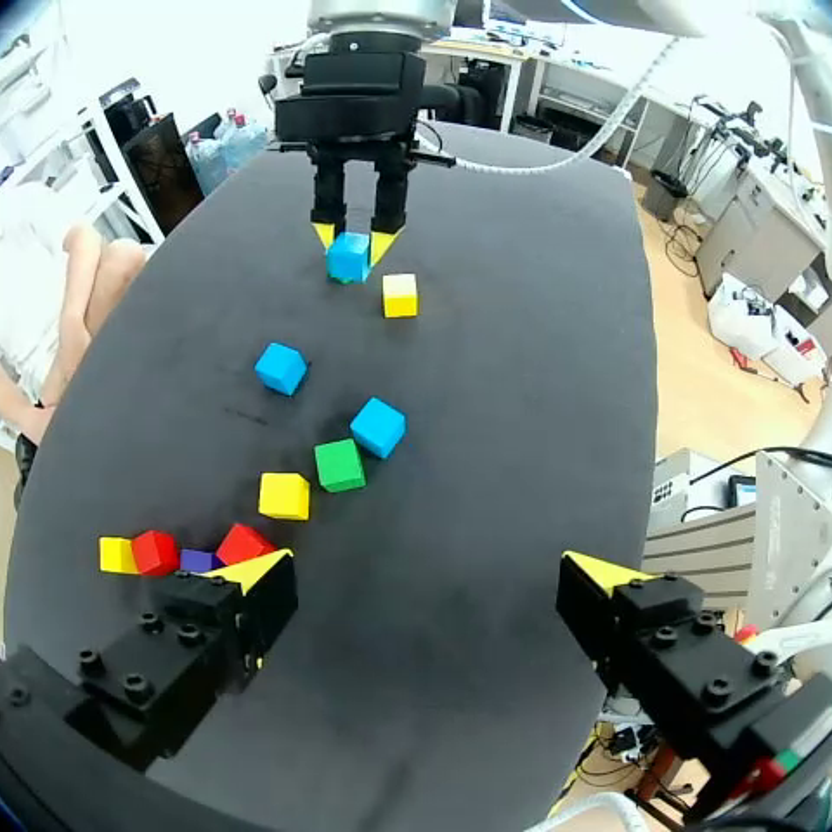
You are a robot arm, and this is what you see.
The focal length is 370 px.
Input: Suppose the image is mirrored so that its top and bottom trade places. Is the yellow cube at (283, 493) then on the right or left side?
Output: left
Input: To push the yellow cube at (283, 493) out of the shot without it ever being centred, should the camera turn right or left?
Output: right
